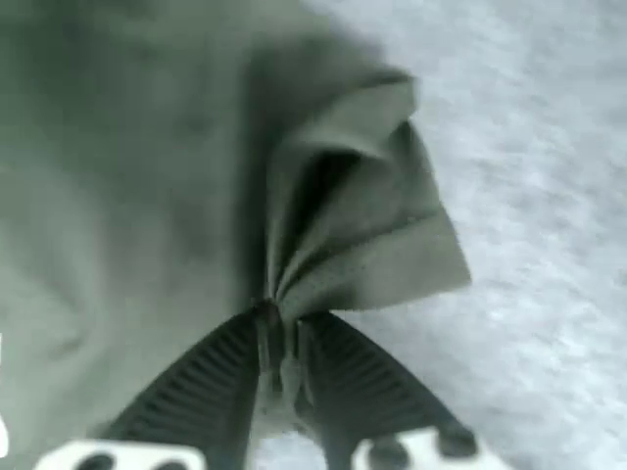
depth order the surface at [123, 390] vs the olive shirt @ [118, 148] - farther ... The surface at [123, 390]
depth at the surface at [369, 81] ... 12.6 centimetres
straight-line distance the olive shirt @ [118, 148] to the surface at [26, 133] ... 2.7 centimetres
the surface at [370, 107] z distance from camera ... 12.5 centimetres
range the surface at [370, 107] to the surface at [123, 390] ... 13.4 centimetres
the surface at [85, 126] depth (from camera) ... 13.2 centimetres
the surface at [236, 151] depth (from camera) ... 13.3 centimetres
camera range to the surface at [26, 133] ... 13.3 centimetres
